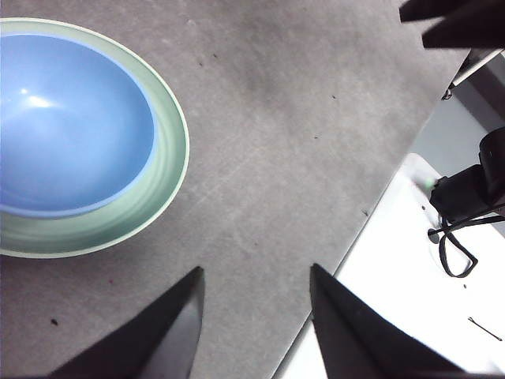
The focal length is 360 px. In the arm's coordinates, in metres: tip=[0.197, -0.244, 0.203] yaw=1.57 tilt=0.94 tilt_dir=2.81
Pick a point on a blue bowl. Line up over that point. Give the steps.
Blue bowl: pixel (67, 121)
Going straight down, the gripper lands at: (162, 341)
Error right in the image ≈ -0.099 m
Error up in the image ≈ 0.157 m
Image right, in the arm's axes = (cos(yaw), sin(yaw)) = (cos(1.57), sin(1.57)) = (0.001, 1.000)
Image up, in the arm's axes = (-sin(yaw), cos(yaw)) = (-1.000, 0.001)
Move = error right × image right + error up × image up = -0.099 × (0.001, 1.000) + 0.157 × (-1.000, 0.001) = (-0.157, -0.099) m
Target = tip + move = (0.197, -0.244) + (-0.157, -0.099) = (0.040, -0.343) m
Distance to move = √((-0.157)² + (-0.099)²) = 0.186 m
Lined up before the move (within 0.02 m)? 0.186 ≥ 0.02, so no
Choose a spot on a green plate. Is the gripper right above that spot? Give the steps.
Green plate: pixel (162, 185)
Going straight down, the gripper lands at: (162, 341)
Error right in the image ≈ -0.021 m
Error up in the image ≈ 0.108 m
Image right, in the arm's axes = (cos(yaw), sin(yaw)) = (cos(1.57), sin(1.57)) = (0.001, 1.000)
Image up, in the arm's axes = (-sin(yaw), cos(yaw)) = (-1.000, 0.001)
Move = error right × image right + error up × image up = -0.021 × (0.001, 1.000) + 0.108 × (-1.000, 0.001) = (-0.108, -0.021) m
Target = tip + move = (0.197, -0.244) + (-0.108, -0.021) = (0.089, -0.265) m
Distance to move = √((-0.108)² + (-0.021)²) = 0.110 m
Lined up (within 0.02 m)? 0.110 ≥ 0.02, so no
